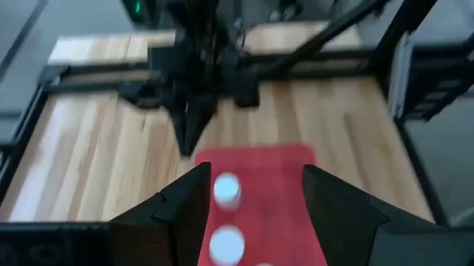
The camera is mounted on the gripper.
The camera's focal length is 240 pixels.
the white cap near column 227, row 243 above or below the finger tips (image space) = Below.
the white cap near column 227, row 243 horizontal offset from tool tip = Left by 1.0 inches.
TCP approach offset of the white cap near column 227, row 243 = 5.8 inches.
